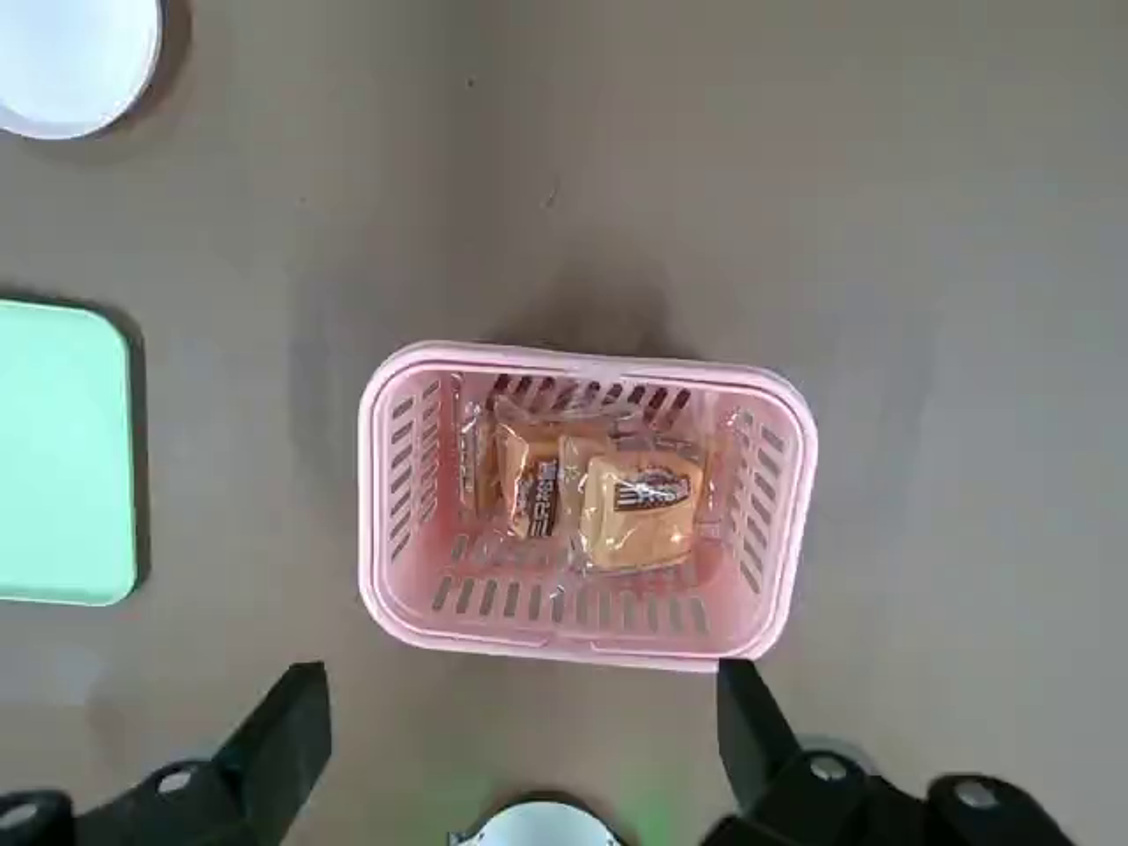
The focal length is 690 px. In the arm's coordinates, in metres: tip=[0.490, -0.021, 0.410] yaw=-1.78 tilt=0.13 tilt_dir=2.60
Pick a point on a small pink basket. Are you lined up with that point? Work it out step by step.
Small pink basket: at (582, 619)
Where the gripper would land: (578, 376)
Gap right in the image ≈ 0.006 m
Gap up in the image ≈ -0.148 m
Image right, in the arm's axes = (cos(yaw), sin(yaw)) = (cos(-1.78), sin(-1.78)) = (-0.208, -0.978)
Image up, in the arm's axes = (-sin(yaw), cos(yaw)) = (0.978, -0.208)
Move = gap right × image right + gap up × image up = 0.006 × (-0.208, -0.978) + (-0.148) × (0.978, -0.208) = (-0.146, 0.025) m
Target = tip + move = (0.490, -0.021) + (-0.146, 0.025) = (0.344, 0.004) m
Length of the move = √((-0.146)² + 0.025²) = 0.148 m
Lined up (within 0.02 m)? 0.148 ≥ 0.02, so no
